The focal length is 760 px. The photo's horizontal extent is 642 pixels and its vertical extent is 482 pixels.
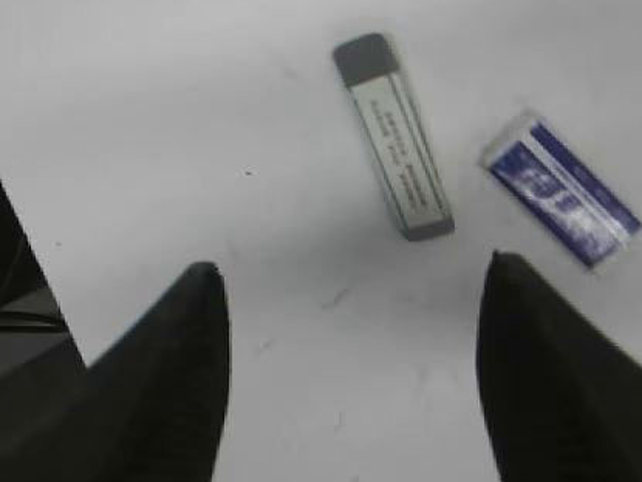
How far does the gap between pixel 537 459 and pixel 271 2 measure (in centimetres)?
15.6

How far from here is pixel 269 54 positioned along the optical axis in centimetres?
21.9

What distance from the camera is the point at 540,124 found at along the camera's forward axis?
0.206 metres

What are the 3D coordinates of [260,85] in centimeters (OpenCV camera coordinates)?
(-1.8, -4.6, 22.3)

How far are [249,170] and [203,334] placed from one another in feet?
0.431

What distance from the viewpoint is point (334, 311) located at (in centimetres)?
24.9

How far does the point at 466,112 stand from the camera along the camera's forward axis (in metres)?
0.216

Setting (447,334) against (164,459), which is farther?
(447,334)

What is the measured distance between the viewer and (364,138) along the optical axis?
0.735 feet

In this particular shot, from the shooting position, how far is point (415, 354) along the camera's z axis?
0.251 metres

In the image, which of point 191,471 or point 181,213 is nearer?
point 191,471

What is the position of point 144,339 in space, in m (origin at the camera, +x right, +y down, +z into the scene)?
(-0.021, 0.012, 0.095)

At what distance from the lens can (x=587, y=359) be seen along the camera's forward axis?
3.50 inches

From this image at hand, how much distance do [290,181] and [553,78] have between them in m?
0.084

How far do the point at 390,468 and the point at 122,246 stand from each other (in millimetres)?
118

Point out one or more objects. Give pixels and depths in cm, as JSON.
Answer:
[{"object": "blue-and-white eraser", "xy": [563, 192], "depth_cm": 21.0}, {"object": "grey eraser bar", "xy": [393, 136], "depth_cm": 21.2}]

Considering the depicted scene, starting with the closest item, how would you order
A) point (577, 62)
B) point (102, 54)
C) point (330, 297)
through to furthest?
point (577, 62) < point (102, 54) < point (330, 297)

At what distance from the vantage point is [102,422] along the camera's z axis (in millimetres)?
79
